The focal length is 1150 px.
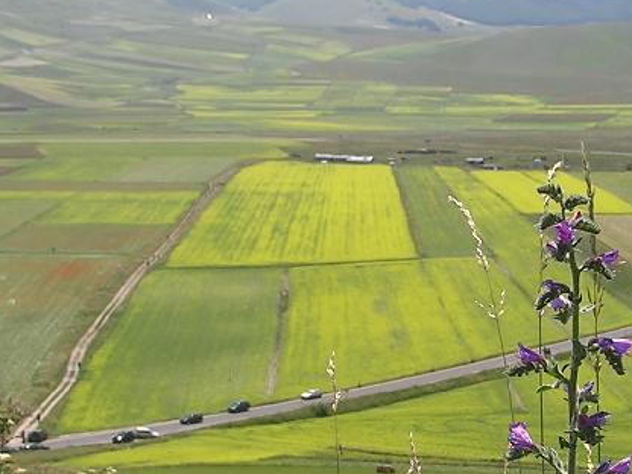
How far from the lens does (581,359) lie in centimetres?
332

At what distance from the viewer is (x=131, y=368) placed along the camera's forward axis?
181ft

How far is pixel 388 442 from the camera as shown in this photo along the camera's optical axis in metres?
42.9

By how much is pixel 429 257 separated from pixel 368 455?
36.0 meters

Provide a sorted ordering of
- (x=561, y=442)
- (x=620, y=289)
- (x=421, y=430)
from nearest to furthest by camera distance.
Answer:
(x=561, y=442) < (x=421, y=430) < (x=620, y=289)

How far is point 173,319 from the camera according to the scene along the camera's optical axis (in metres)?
63.0

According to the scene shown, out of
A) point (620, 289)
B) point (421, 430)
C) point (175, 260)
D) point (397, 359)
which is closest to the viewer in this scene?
point (421, 430)

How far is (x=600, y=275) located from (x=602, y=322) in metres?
56.9

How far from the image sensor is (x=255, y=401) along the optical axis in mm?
51240

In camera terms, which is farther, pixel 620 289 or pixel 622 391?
pixel 620 289

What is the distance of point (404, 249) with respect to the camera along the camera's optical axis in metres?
78.2

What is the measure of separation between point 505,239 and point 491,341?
22.5m

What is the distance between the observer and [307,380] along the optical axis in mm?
53736

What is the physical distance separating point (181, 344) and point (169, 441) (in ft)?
44.4

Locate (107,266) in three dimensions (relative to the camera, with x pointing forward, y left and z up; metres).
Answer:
(74.97, 13.31, -1.95)

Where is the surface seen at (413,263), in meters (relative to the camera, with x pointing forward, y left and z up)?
(74.17, -6.35, -1.74)

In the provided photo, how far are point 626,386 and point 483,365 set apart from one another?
7.42 m

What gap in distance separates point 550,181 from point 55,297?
65923 mm

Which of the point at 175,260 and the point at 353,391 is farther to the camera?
the point at 175,260

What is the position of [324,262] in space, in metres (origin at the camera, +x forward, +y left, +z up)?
(75.09, -0.58, -1.66)

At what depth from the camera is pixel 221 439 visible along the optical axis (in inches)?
1781

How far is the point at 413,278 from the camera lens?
230 ft

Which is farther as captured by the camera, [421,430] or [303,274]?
[303,274]
